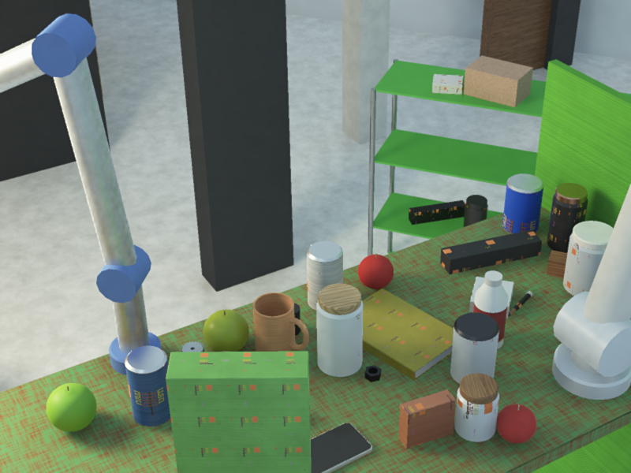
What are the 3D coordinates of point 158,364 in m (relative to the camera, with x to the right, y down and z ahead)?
(-0.246, 0.200, 1.594)

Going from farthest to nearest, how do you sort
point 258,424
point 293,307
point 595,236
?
1. point 595,236
2. point 293,307
3. point 258,424

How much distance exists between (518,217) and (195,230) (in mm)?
1930

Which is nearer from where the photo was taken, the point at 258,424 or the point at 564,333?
the point at 258,424

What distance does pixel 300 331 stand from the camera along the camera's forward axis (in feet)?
6.06

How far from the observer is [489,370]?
170.1 centimetres

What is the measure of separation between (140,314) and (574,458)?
117.1 cm

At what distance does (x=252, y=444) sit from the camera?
1380 millimetres

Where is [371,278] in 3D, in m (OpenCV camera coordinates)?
(0.105, 0.079, 1.918)

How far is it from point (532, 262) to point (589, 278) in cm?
16.1

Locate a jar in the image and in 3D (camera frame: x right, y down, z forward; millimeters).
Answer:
(585, 255), at (493, 34, 1859)

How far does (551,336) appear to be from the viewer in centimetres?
182.9

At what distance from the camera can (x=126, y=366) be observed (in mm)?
1596

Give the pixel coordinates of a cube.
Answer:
(557, 264)

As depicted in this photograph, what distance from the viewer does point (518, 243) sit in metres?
2.01

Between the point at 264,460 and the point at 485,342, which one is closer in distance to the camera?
the point at 264,460

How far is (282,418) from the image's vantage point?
53.26 inches

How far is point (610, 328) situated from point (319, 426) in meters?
0.49

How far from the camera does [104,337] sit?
3.28m
